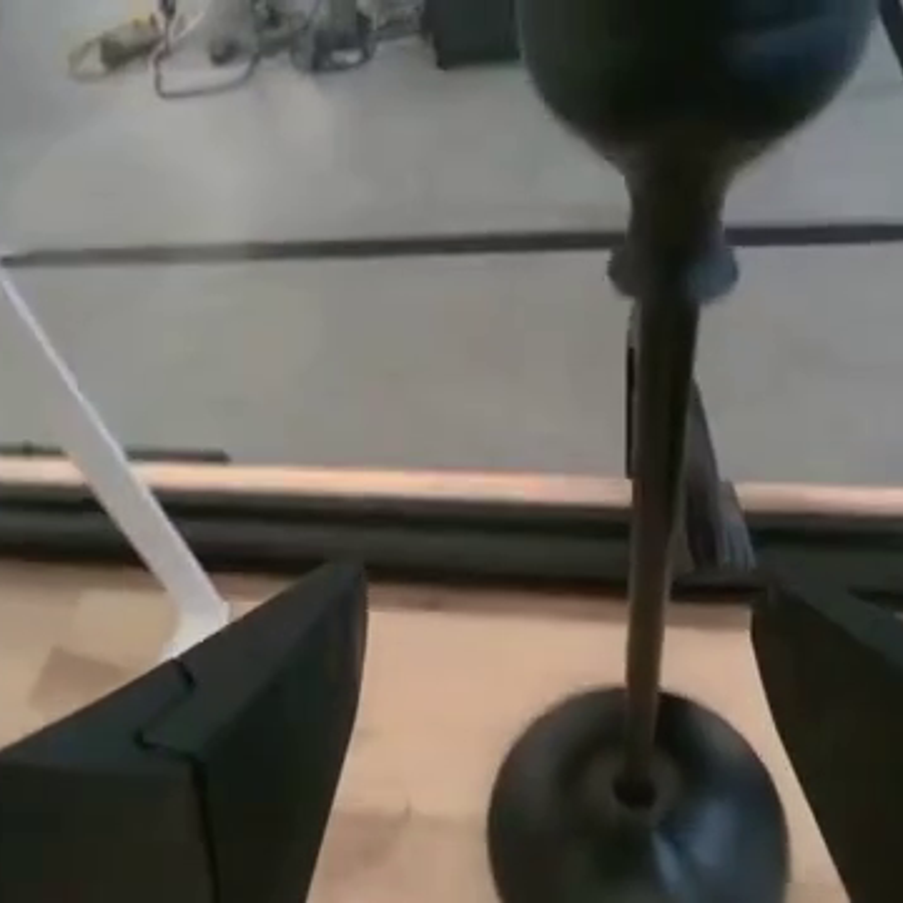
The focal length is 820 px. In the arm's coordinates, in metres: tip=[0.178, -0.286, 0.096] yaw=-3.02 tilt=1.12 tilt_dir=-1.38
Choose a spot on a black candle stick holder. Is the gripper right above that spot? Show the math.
Black candle stick holder: pixel (648, 502)
Going straight down, the gripper lands at: (598, 832)
Gap right in the image ≈ 0.011 m
Gap up in the image ≈ 0.000 m
Image right, in the arm's axes = (cos(yaw), sin(yaw)) = (cos(-3.02), sin(-3.02)) = (-0.993, -0.121)
Image up, in the arm's axes = (-sin(yaw), cos(yaw)) = (0.121, -0.993)
Move = gap right × image right + gap up × image up = 0.011 × (-0.993, -0.121) + 0.000 × (0.121, -0.993) = (-0.011, -0.001) m
New position = tip + move = (0.178, -0.286) + (-0.011, -0.001) = (0.167, -0.287) m
Distance to move = √((-0.011)² + (-0.001)²) = 0.011 m
Lined up (within 0.02 m)? 0.011 < 0.02, so yes
